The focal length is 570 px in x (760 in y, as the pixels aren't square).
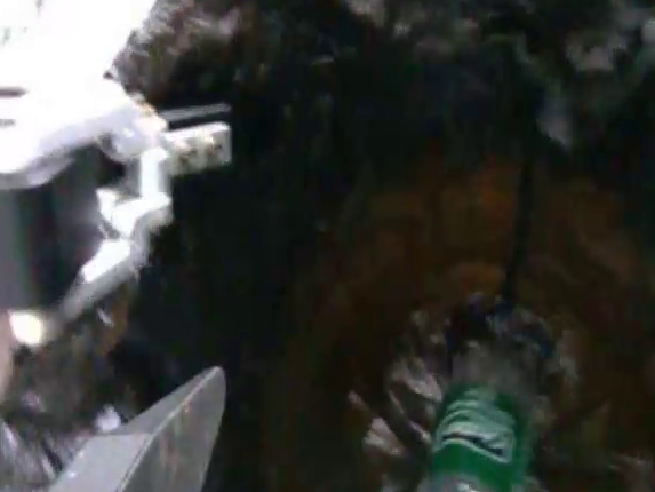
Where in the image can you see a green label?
[477,442]

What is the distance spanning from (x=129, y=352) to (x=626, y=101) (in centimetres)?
20.5

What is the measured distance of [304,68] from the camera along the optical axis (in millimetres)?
236

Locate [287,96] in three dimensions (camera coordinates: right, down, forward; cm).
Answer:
(-1.5, -4.5, 23.9)

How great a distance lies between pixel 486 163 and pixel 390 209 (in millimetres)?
53

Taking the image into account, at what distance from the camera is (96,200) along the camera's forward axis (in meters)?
0.171

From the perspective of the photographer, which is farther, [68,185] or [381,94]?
[381,94]

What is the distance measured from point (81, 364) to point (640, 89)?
0.721 feet

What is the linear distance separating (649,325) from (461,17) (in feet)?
0.505

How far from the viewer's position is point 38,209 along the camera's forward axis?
148mm

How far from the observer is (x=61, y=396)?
21.2 cm

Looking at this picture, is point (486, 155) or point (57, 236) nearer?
point (57, 236)

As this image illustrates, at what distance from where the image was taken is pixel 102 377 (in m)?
0.216

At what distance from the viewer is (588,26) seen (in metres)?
0.210

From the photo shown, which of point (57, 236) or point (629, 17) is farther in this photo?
point (629, 17)

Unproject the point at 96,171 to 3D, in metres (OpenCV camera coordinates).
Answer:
(-0.064, -0.015, 0.171)

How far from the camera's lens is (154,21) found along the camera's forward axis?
0.194 m

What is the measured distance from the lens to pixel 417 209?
30.1cm
